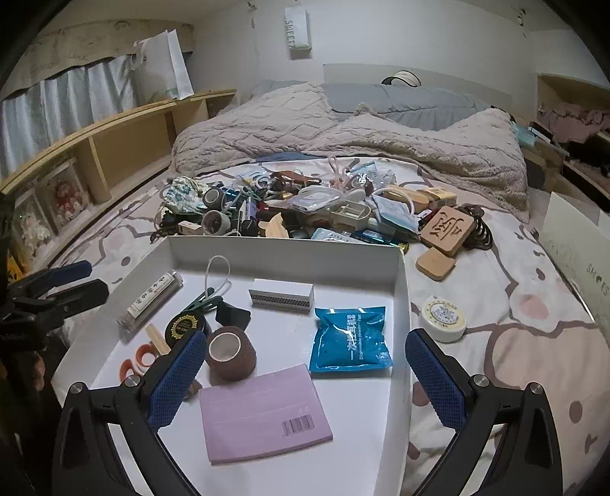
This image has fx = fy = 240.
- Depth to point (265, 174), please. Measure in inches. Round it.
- around 20 inches
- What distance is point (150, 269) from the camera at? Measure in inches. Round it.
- around 11 inches
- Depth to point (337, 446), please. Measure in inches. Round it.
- around 5 inches
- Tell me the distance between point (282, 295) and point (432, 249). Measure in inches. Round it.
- around 8 inches
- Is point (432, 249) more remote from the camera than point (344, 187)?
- no
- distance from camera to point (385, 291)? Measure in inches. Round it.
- around 10 inches
